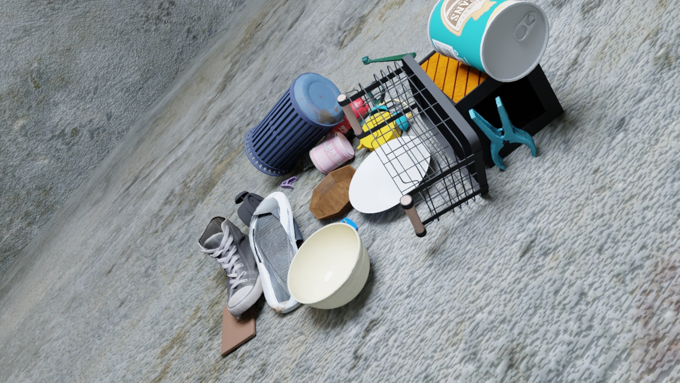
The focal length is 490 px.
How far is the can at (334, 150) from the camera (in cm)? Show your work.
Opposite edges: (314, 165), (349, 142)
Actual span ~ 9.1 cm
Span in the image = sqrt((349 - 314)**2 + (165 - 142)**2) = 42 px
Distance from the camera = focal length * actual span / span in the image = 490 * 9.1 / 42 = 106.2 cm
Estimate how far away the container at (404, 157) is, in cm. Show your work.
Opposite edges: (359, 85), (446, 213)
Actual span ~ 24.1 cm
Span in the image = sqrt((446 - 359)**2 + (213 - 85)**2) = 155 px
Distance from the camera = focal length * actual span / span in the image = 490 * 24.1 / 155 = 76.2 cm
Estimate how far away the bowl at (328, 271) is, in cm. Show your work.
Opposite edges: (331, 223), (331, 308)
Actual span ~ 14.3 cm
Span in the image = 308 - 223 = 85 px
Distance from the camera = focal length * actual span / span in the image = 490 * 14.3 / 85 = 82.4 cm
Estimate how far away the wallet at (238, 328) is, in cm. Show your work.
Opposite edges: (226, 306), (226, 355)
Actual span ~ 9.6 cm
Span in the image = 355 - 306 = 49 px
Distance from the camera = focal length * actual span / span in the image = 490 * 9.6 / 49 = 96.0 cm
